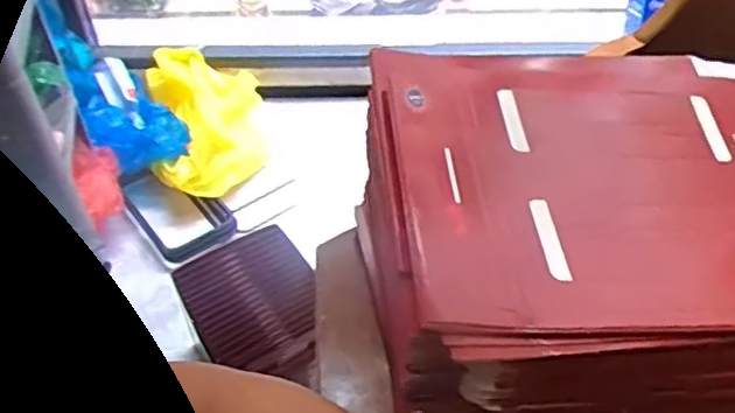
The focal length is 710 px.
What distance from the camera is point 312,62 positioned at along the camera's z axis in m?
1.698

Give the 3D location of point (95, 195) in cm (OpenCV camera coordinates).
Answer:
(-54.3, -2.2, 141.3)

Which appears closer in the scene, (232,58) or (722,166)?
(722,166)

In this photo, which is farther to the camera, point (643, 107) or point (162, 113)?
point (162, 113)

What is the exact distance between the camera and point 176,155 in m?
1.514

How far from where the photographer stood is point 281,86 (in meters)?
1.716

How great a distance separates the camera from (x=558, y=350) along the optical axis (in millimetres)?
342

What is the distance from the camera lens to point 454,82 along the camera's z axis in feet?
1.516

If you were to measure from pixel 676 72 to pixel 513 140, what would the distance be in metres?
0.159

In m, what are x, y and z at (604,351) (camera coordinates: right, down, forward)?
(0.115, 0.071, 0.345)

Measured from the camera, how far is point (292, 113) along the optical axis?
1687mm

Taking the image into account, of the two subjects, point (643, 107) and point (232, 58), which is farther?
point (232, 58)

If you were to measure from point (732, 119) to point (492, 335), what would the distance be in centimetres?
25.4

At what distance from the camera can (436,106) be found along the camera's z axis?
17.61 inches

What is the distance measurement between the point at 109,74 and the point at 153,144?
22.0 cm

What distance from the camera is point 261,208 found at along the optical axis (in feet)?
5.130

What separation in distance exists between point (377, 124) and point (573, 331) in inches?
7.66

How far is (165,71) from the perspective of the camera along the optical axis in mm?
1603

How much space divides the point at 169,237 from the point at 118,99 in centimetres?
34.2

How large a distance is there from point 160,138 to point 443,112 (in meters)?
1.177

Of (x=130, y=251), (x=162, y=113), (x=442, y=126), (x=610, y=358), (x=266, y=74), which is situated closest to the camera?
(x=610, y=358)

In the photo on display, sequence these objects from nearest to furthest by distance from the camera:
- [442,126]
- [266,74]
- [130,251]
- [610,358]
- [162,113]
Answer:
[610,358] < [442,126] < [130,251] < [162,113] < [266,74]

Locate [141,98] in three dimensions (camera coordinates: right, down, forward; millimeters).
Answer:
(-517, -247, 1625)
